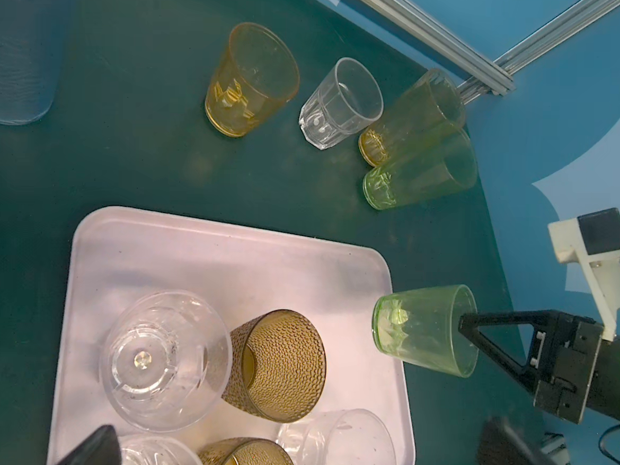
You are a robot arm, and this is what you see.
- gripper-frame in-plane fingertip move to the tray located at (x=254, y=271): Left 0.043 meters, then down 0.118 meters.
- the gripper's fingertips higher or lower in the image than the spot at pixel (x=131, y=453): Higher.
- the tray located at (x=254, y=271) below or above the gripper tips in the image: Above.
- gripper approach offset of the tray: 0.261 meters.
